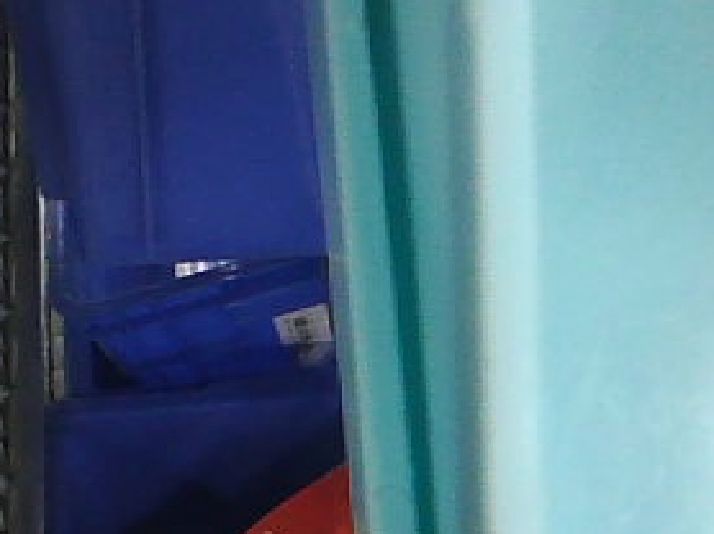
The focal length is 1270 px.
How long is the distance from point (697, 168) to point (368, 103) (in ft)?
0.305

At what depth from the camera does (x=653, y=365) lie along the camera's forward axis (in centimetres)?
19.5

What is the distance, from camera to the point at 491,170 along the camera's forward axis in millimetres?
100

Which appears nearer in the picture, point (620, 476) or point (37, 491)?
point (620, 476)

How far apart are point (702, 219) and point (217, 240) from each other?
34.6cm

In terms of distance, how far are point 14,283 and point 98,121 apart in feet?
0.286

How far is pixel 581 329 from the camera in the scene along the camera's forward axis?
0.194 m

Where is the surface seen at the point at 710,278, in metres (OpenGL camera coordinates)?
(0.055, -0.002, -0.196)

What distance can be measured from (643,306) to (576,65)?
3.9 centimetres

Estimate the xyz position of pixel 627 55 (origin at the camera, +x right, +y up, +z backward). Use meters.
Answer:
(0.043, 0.033, -0.198)

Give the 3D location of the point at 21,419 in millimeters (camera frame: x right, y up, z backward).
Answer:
(-122, -56, -468)

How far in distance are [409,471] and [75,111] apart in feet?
1.176

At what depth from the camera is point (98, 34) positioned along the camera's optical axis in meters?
0.420

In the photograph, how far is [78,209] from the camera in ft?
1.609

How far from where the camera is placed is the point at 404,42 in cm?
11.8

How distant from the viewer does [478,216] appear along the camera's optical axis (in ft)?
0.331

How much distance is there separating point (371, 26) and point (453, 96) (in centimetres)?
2.0

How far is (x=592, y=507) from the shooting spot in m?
0.194

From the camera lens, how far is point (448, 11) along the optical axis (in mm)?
108
